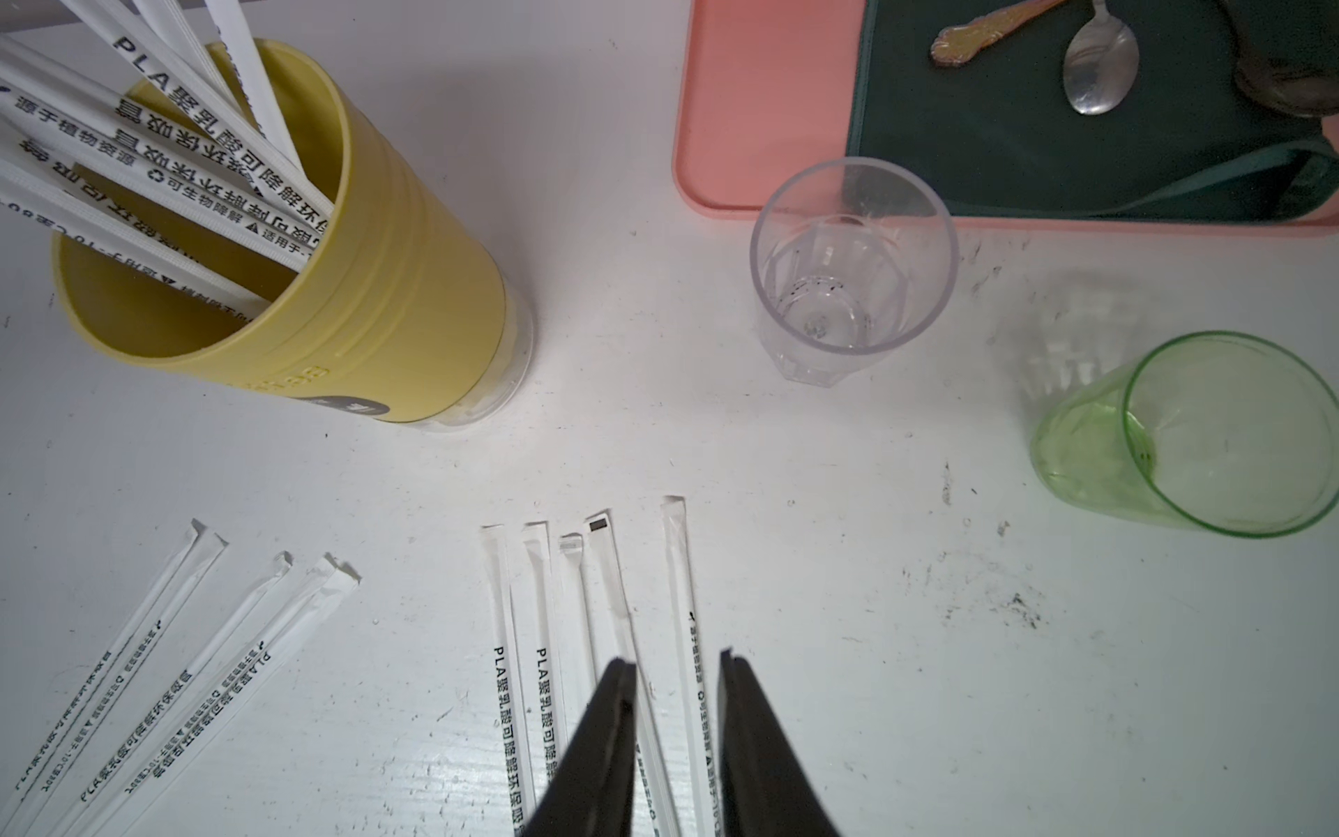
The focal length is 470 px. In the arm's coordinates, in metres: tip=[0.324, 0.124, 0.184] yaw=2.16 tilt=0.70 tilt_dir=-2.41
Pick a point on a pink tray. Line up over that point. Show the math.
Pink tray: at (769, 65)
Where the gripper would land: (711, 586)
Error right in the picture ≈ 0.043 m
Error up in the picture ≈ 0.316 m
Picture right, in the arm's axes = (cos(yaw), sin(yaw)) = (cos(2.16), sin(2.16)) = (-0.556, 0.831)
Picture up, in the arm's axes = (-sin(yaw), cos(yaw)) = (-0.831, -0.556)
Move = error right * picture right + error up * picture up = 0.043 * (-0.556, 0.831) + 0.316 * (-0.831, -0.556) = (-0.287, -0.140) m
Target = tip + move = (0.324, 0.124) + (-0.287, -0.140) = (0.037, -0.016) m
Distance to move = sqrt((-0.287)^2 + (-0.140)^2) = 0.319 m
Lined up before the move (within 0.02 m)? 0.319 >= 0.02, so no
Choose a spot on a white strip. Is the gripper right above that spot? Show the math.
White strip: at (671, 510)
Where the gripper would land: (711, 586)
Error right in the picture ≈ -0.022 m
Error up in the picture ≈ 0.039 m
Picture right, in the arm's axes = (cos(yaw), sin(yaw)) = (cos(2.16), sin(2.16)) = (-0.556, 0.831)
Picture up, in the arm's axes = (-sin(yaw), cos(yaw)) = (-0.831, -0.556)
Move = error right * picture right + error up * picture up = -0.022 * (-0.556, 0.831) + 0.039 * (-0.831, -0.556) = (-0.020, -0.040) m
Target = tip + move = (0.324, 0.124) + (-0.020, -0.040) = (0.304, 0.084) m
Distance to move = sqrt((-0.020)^2 + (-0.040)^2) = 0.045 m
Lined up (within 0.02 m)? 0.045 >= 0.02, so no
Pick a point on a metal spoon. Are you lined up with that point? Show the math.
Metal spoon: at (1099, 74)
Where the gripper would land: (711, 586)
Error right in the picture ≈ 0.234 m
Error up in the picture ≈ 0.277 m
Picture right, in the arm's axes = (cos(yaw), sin(yaw)) = (cos(2.16), sin(2.16)) = (-0.556, 0.831)
Picture up, in the arm's axes = (-sin(yaw), cos(yaw)) = (-0.831, -0.556)
Move = error right * picture right + error up * picture up = 0.234 * (-0.556, 0.831) + 0.277 * (-0.831, -0.556) = (-0.360, 0.040) m
Target = tip + move = (0.324, 0.124) + (-0.360, 0.040) = (-0.036, 0.164) m
Distance to move = sqrt((-0.360)^2 + 0.040^2) = 0.362 m
Lined up (within 0.02 m)? 0.362 >= 0.02, so no
